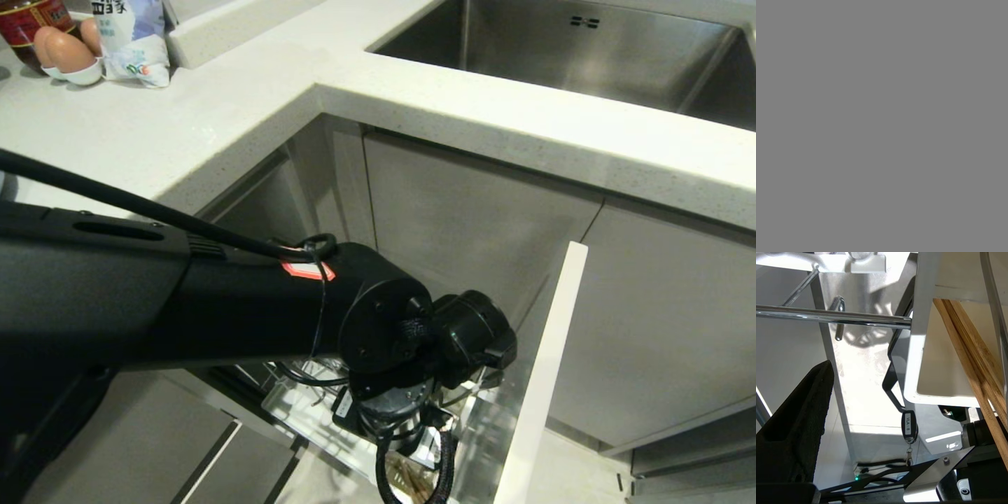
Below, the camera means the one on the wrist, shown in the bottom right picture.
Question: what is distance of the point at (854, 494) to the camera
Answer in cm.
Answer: 37.2 centimetres

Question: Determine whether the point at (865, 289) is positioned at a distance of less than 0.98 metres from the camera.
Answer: yes

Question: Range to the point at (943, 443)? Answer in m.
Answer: 0.856 metres

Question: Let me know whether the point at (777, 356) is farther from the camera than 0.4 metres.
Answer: yes

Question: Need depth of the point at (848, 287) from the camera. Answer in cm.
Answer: 77.6 centimetres

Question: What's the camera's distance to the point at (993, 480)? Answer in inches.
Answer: 12.3 inches

